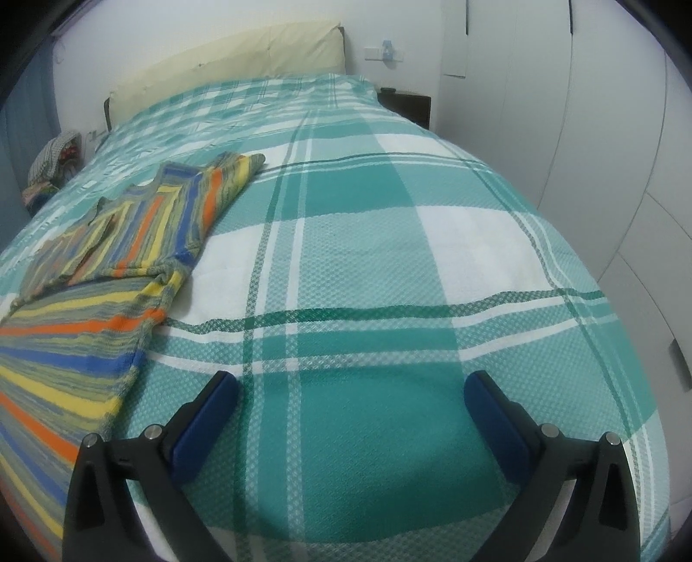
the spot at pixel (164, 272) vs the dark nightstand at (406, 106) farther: the dark nightstand at (406, 106)
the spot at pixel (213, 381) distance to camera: 87 millimeters
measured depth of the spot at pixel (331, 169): 212 millimeters
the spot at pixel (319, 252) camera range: 143 millimeters
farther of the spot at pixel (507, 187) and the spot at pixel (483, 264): the spot at pixel (507, 187)
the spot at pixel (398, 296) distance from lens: 121 millimeters
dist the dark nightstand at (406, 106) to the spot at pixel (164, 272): 1475 millimeters
